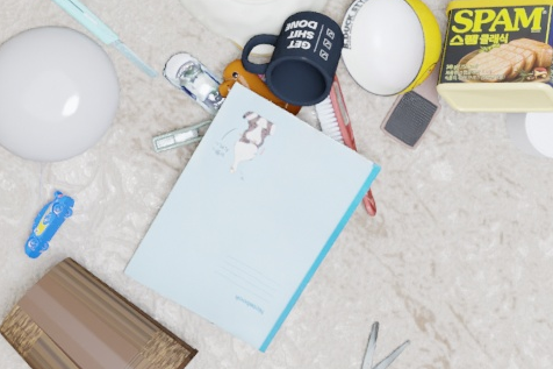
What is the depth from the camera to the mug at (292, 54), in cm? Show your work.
Edges: (240, 57), (340, 57)
True size across the line of sight ≈ 10.7 cm
Size in pixels = 340 - 240 = 100 px
Focal length ≈ 1070 px
Distance = focal length · true size / size in pixels = 1070 · 10.7 / 100 = 114.5 cm
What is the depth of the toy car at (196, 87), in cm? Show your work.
Edges: (167, 58), (222, 101)
True size across the line of sight ≈ 7.7 cm
Size in pixels = √((222 - 167)² + (101 - 58)²) = 70 px
Distance = focal length · true size / size in pixels = 1070 · 7.7 / 70 = 117.7 cm
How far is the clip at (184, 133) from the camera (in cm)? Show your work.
Edges: (152, 147), (207, 129)
True size across the line of sight ≈ 6.4 cm
Size in pixels = √((207 - 152)² + (147 - 129)²) = 58 px
Distance = focal length · true size / size in pixels = 1070 · 6.4 / 58 = 118.1 cm
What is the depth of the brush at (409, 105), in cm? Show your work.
Edges: (436, 67), (391, 136)
True size across the line of sight ≈ 9.4 cm
Size in pixels = √((436 - 391)² + (136 - 67)²) = 82 px
Distance = focal length · true size / size in pixels = 1070 · 9.4 / 82 = 122.7 cm
